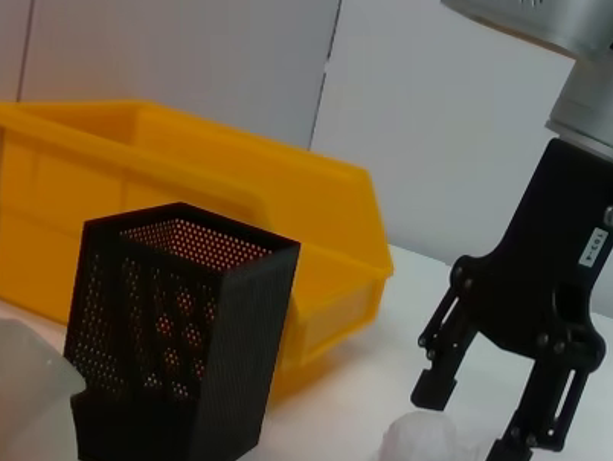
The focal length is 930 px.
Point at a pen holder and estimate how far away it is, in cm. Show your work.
Location: (182, 286)
Endpoints: (67, 328), (272, 371)
Apparent size = √((272 − 67)² + (371 − 328)²) = 209 px
Physical size ≈ 9.6 cm
Distance = focal length × physical size / apparent size = 930 × 9.6 / 209 = 42.7 cm
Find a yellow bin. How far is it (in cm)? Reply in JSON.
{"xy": [98, 159], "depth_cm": 52.7}
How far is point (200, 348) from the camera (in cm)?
39.6
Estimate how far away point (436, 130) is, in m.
0.924
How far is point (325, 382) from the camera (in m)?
0.576
